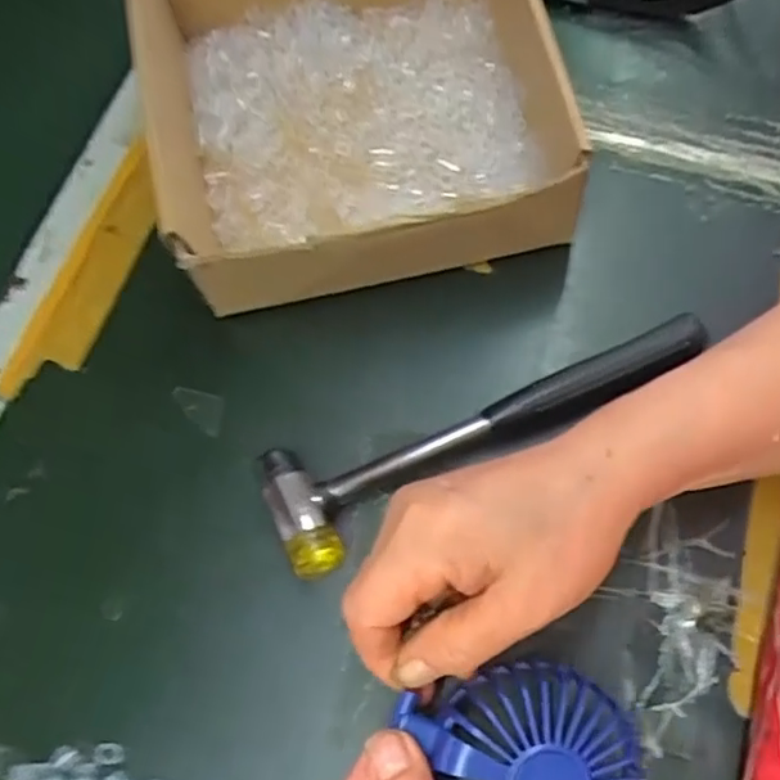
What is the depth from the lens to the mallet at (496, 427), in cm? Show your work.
Edge pixels: (262, 492), (708, 345)
Physical span parallel to the image plane ≈ 23.5 cm
Span in the image = √((708 − 262)² + (492 − 345)²) = 470 px
Focal length ≈ 740 px
Depth = focal length × physical span ÷ span in the image = 740 × 23.5 ÷ 470 = 37.0 cm
